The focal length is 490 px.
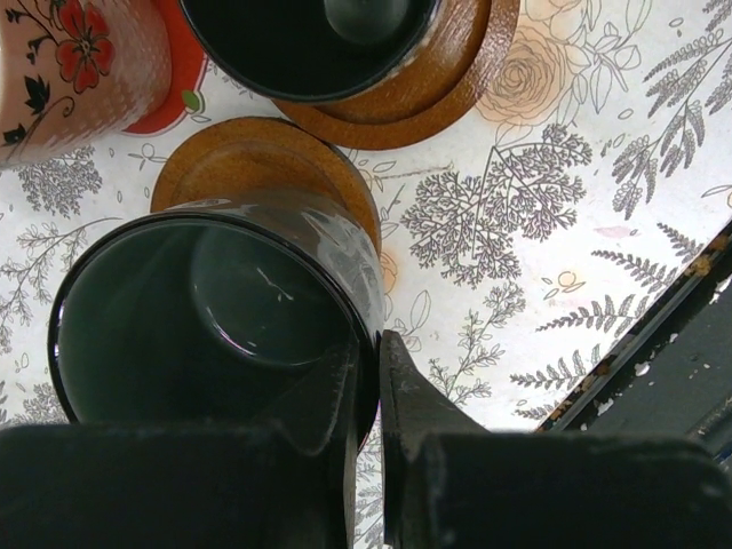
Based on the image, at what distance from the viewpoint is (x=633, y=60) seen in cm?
18.5

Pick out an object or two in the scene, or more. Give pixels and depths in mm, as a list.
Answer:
- bare wooden coaster [244,166]: 220 mm
- black cup [209,309]: 188 mm

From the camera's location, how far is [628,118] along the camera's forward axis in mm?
192

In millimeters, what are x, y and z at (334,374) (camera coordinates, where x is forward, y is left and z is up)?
(104, 7, -21)

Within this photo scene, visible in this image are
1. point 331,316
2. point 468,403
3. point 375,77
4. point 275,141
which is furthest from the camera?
point 468,403

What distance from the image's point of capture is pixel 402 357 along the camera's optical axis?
116 millimetres

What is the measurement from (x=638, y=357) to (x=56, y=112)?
0.808 ft

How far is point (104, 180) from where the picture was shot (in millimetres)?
243

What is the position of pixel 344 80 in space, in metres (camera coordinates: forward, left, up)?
(0.130, 0.006, 0.051)

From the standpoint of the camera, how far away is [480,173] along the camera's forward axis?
0.210 meters

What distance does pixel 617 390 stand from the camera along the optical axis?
0.232 m

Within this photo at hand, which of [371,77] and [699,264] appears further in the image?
[699,264]

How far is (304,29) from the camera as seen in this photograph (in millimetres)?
170

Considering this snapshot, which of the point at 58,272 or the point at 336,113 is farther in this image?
the point at 58,272

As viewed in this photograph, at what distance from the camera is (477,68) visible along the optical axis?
0.612 feet

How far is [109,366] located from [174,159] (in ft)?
0.352

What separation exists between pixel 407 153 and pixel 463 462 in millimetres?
192
